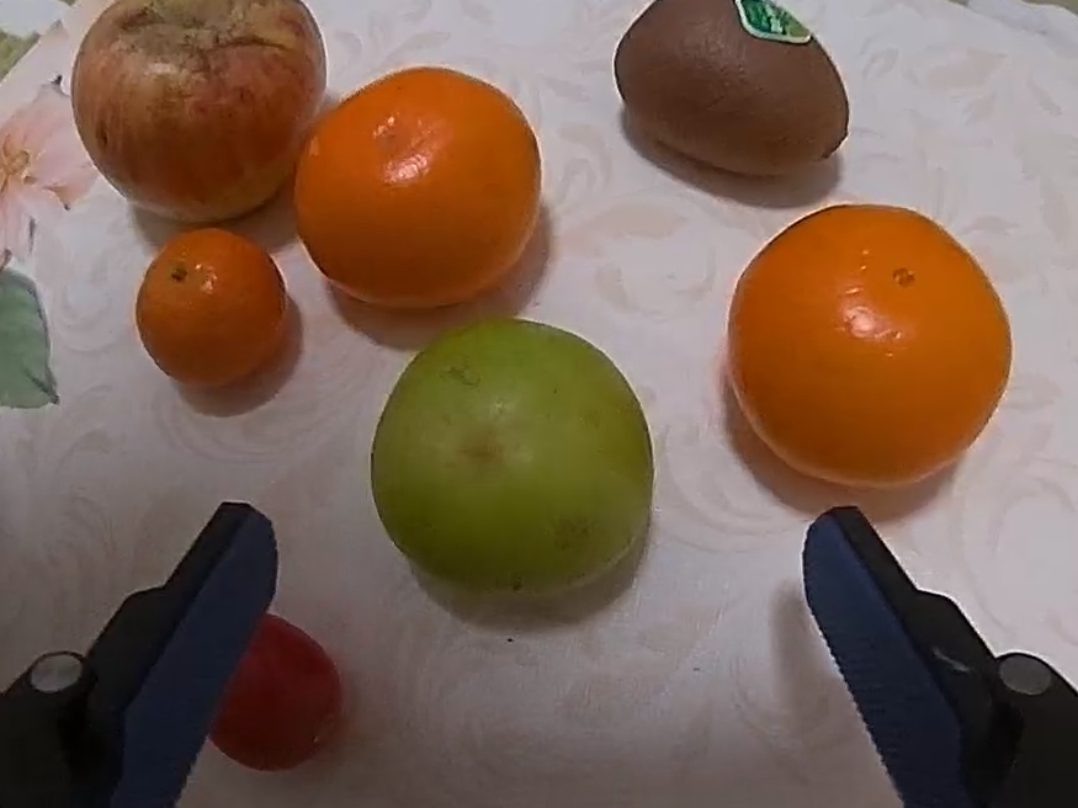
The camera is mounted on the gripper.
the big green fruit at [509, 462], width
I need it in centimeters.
4.8 centimeters.
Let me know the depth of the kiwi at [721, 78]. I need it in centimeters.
17.4 centimeters.
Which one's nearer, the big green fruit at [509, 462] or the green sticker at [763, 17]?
The big green fruit.
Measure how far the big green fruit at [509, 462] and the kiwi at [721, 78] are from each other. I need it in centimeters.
11.1 centimeters.
